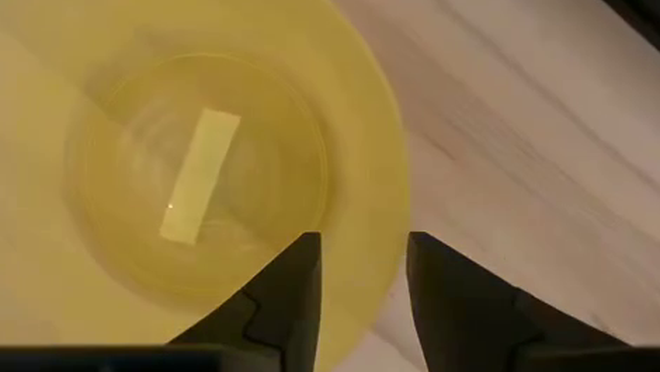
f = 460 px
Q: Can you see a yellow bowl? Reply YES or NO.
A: YES
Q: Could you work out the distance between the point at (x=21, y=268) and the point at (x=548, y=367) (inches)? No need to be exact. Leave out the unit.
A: 7
